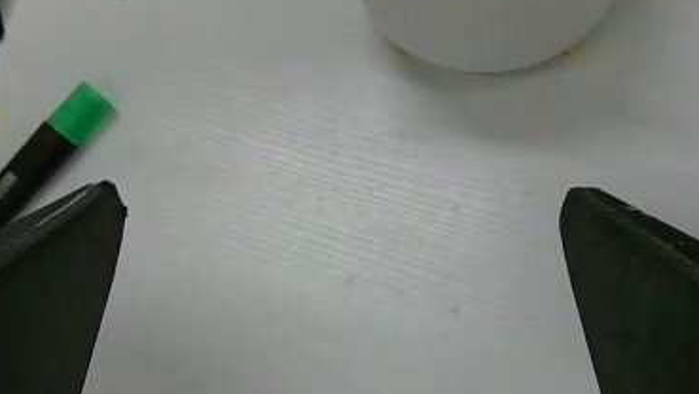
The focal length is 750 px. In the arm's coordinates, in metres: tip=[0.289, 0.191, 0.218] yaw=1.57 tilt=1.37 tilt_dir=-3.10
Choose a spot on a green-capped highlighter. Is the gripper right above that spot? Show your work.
Green-capped highlighter: pixel (84, 110)
Spot straight below the gripper: (438, 375)
Gap right in the image: about -0.194 m
Gap up in the image: about 0.148 m
Image right, in the arm's axes = (cos(yaw), sin(yaw)) = (cos(1.57), sin(1.57)) = (0.001, 1.000)
Image up, in the arm's axes = (-sin(yaw), cos(yaw)) = (-1.000, 0.001)
Move = gap right * image right + gap up * image up = -0.194 * (0.001, 1.000) + 0.148 * (-1.000, 0.001) = (-0.148, -0.194) m
New position = tip + move = (0.289, 0.191) + (-0.148, -0.194) = (0.141, -0.003) m
Distance to move = sqrt((-0.148)^2 + (-0.194)^2) = 0.244 m
Lined up (within 0.02 m)? 0.244 >= 0.02, so no
